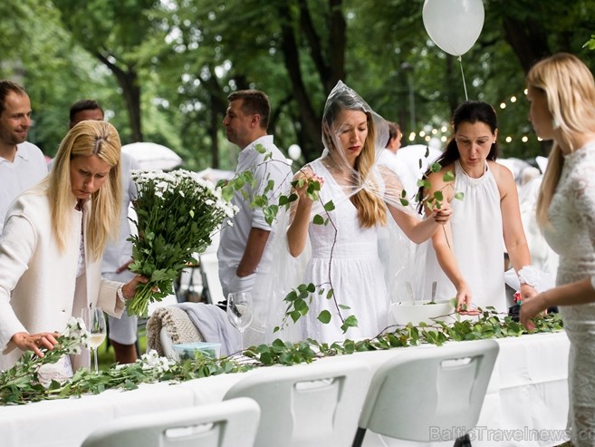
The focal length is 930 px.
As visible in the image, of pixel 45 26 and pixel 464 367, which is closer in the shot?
pixel 464 367

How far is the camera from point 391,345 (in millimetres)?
3529

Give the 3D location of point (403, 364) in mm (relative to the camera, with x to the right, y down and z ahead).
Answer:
(325, 433, 2865)

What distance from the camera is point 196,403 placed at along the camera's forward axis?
2.94m

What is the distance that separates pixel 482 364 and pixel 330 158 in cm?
140

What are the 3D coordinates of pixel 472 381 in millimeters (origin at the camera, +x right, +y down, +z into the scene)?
(576, 520, 3082)

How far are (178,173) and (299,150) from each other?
22250mm

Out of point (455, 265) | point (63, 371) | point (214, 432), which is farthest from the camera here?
point (455, 265)

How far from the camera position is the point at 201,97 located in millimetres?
26501

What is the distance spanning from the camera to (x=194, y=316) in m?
4.35

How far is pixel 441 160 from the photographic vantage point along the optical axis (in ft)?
14.9

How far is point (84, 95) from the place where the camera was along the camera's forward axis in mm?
28488

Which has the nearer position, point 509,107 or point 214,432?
point 214,432

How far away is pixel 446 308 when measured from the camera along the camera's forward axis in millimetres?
3789

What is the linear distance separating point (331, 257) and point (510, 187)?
106 cm

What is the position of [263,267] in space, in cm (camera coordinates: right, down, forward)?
(-19, 25, 524)

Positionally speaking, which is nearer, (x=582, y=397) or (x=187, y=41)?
(x=582, y=397)

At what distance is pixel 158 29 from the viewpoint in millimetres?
22158

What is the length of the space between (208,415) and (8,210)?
5.15 ft

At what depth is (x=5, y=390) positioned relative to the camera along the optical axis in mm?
2825

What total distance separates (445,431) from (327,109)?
1.59 m

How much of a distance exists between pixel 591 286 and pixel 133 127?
22007mm

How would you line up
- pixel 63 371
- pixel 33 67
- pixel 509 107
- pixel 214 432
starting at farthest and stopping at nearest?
1. pixel 33 67
2. pixel 509 107
3. pixel 63 371
4. pixel 214 432
